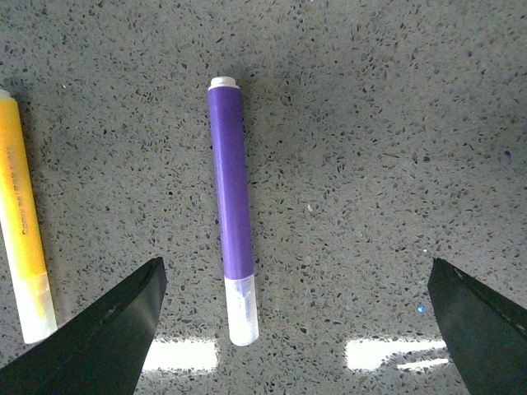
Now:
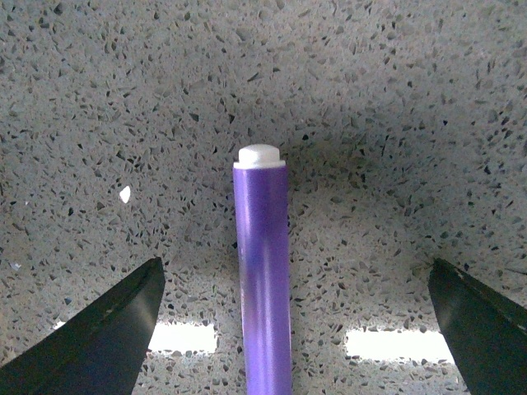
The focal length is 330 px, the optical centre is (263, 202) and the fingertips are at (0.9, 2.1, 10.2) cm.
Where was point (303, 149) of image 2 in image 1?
[251, 82]
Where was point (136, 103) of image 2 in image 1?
[148, 59]
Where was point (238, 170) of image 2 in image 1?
[210, 90]
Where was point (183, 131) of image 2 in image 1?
[177, 75]
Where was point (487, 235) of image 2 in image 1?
[369, 132]
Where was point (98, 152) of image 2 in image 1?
[124, 91]
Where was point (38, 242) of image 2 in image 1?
[83, 154]
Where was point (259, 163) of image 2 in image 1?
[223, 83]
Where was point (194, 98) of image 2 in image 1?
[184, 54]
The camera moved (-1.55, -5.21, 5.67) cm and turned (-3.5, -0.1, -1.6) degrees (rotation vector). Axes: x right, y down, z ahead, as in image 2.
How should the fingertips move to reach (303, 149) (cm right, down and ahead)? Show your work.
Match in image 1: (251, 82)
Lens distortion: small
Without the rotation = (251, 82) rotated by (3.5, 0.1, 1.6) degrees = (255, 58)
Disparity in y = 58 - 149 = -91 px
Pixels from centre = 58 - 202 = -144 px
Depth = (focal length · move down - pixels from centre · move ahead) / disparity = (330 · (-5.21) - (-144) · 5.67) / (-91) = (-1719.3 - (-816.48)) / (-91) = -902.82 / (-91) = 9.9 cm
Right of the camera = (x - centre x) · depth / focal length = (303 - 263) · 9.9 / 330 = 1.2 cm
Down from the camera = (y - centre y) · depth / focal length = (149 - 202) · 9.9 / 330 = -1.6 cm
From the fingertips = (right, down, depth) - fingertips = (1.2, -1.6, 9.9) - (0.9, 2.1, 10.2) = (0.3, -3.7, -0.3) cm
Between the fingers? no
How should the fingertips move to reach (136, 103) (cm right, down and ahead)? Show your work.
Match in image 1: (148, 59)
Lens distortion: small
Without the rotation = (148, 59) rotated by (3.5, 0.1, 1.6) degrees = (150, 31)
Disparity in y = 31 - 103 = -72 px
Pixels from centre = 31 - 202 = -171 px
Depth = (focal length · move down - pixels from centre · move ahead) / disparity = (330 · (-5.21) - (-171) · 5.67) / (-72) = (-1719.3 - (-969.57)) / (-72) = -749.73 / (-72) = 10.4 cm
Right of the camera = (x - centre x) · depth / focal length = (136 - 263) · 10.4 / 330 = -4.0 cm
Down from the camera = (y - centre y) · depth / focal length = (103 - 202) · 10.4 / 330 = -3.1 cm
From the fingertips = (right, down, depth) - fingertips = (-4.0, -3.1, 10.4) - (0.9, 2.1, 10.2) = (-4.9, -5.2, 0.2) cm
Between the fingers? no
